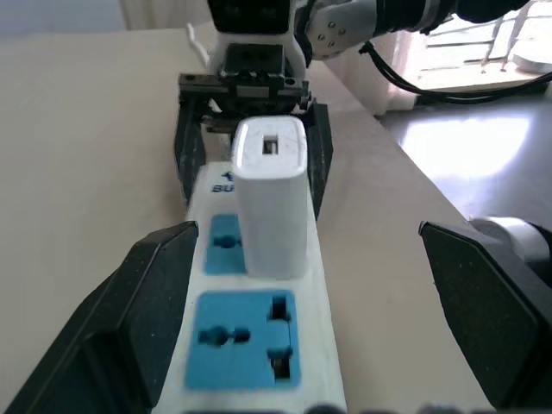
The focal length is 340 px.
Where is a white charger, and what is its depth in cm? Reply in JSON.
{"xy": [269, 163], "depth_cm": 11.1}
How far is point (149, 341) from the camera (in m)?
0.07
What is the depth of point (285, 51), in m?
0.20
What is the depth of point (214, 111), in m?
0.21
